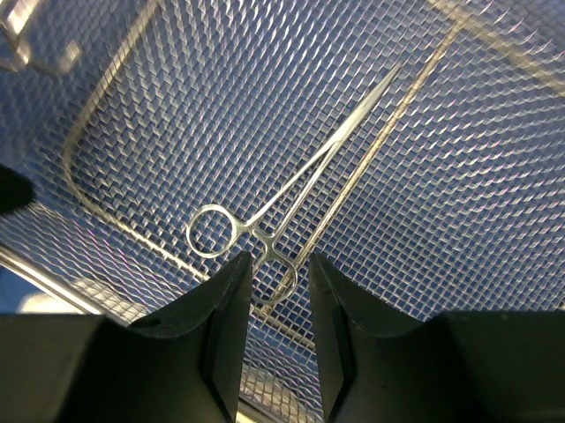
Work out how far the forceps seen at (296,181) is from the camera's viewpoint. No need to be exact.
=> 200 millimeters
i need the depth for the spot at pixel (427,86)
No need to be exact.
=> 195 millimeters
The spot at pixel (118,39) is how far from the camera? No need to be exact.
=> 191 millimeters
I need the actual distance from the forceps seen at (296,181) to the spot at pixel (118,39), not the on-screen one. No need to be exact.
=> 127 millimeters
